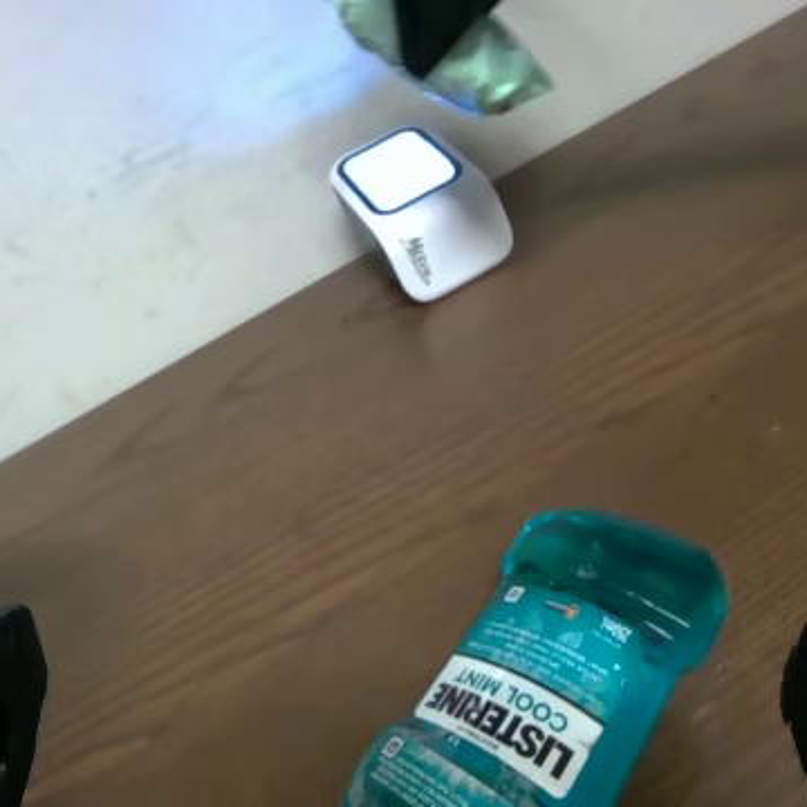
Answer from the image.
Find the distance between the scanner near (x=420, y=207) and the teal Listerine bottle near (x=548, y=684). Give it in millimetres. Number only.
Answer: 349
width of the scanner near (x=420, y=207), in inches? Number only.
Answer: 3.4
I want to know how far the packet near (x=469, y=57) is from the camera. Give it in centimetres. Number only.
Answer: 35.5
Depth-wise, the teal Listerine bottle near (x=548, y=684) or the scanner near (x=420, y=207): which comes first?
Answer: teal Listerine bottle
